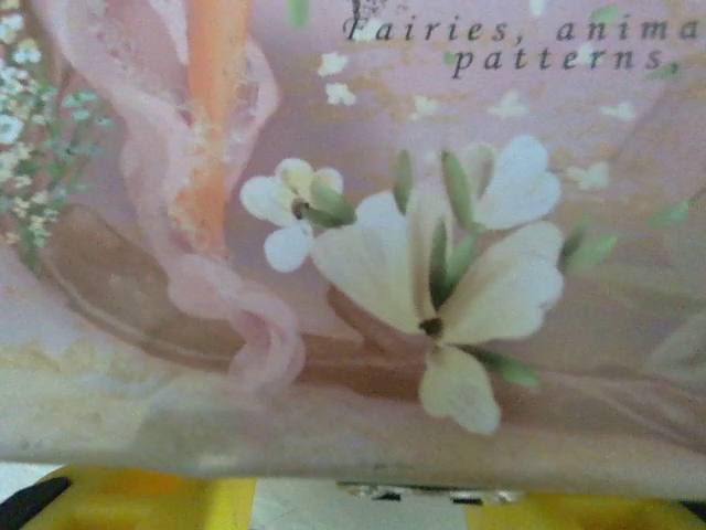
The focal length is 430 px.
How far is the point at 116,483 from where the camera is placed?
6.4 centimetres

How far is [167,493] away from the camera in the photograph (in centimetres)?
6.0

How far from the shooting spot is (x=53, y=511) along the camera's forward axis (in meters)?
0.057

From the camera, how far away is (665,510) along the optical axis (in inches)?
2.16

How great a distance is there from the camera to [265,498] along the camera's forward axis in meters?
0.125

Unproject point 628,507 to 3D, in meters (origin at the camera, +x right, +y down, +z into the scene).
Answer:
(0.038, 0.032, 0.058)

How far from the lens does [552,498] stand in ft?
0.188

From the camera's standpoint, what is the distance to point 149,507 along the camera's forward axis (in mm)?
58

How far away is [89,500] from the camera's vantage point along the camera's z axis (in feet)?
0.195

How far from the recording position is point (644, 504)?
57 mm
